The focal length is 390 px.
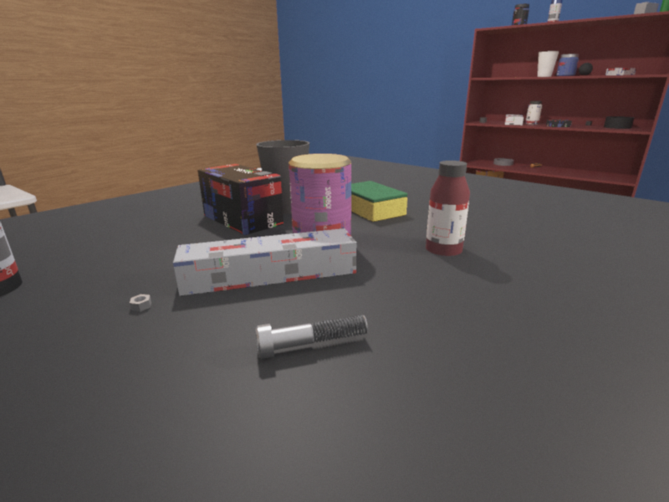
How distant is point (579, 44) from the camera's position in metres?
1.93

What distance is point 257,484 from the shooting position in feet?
0.66

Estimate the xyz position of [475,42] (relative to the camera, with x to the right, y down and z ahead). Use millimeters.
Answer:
(731, -1083, 2007)

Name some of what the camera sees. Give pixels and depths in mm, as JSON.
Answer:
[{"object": "nut", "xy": [140, 303], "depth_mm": 354}, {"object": "can", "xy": [320, 192], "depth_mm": 435}, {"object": "box", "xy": [263, 260], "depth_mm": 389}]

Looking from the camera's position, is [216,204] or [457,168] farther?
[216,204]

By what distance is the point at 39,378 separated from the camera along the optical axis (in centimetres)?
27.6

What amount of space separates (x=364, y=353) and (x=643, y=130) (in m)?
2.12

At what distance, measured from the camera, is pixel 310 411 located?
0.804ft

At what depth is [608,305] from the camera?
1.169ft

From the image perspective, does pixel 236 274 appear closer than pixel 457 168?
Yes

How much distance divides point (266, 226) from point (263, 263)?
0.565ft

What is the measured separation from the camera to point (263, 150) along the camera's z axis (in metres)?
0.58

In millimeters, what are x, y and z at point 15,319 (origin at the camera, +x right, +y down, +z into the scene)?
(-286, 61, 347)

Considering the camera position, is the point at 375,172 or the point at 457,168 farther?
the point at 375,172

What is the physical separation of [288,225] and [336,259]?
181mm

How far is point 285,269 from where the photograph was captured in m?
0.40

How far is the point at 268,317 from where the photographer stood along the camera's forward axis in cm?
34.5

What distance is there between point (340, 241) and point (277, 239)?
69 mm
